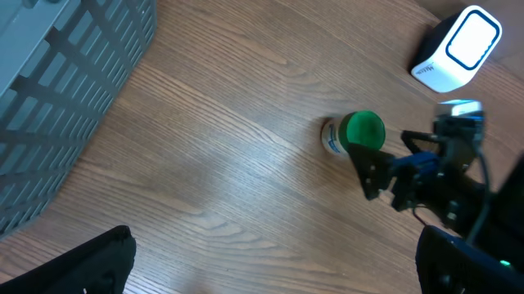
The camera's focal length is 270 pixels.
<question>To line the tool tip up with the grey basket at column 75, row 42, do you move up or down in the image?</question>
<answer>up</answer>
<question>How far to go forward till I'm level with the grey basket at column 75, row 42, in millimetres? Leave out the unit.</question>
<answer>136</answer>
<question>Is the grey basket at column 75, row 42 found on the right side of the jaws from the camera's view? Return a boolean.</question>
<answer>False</answer>
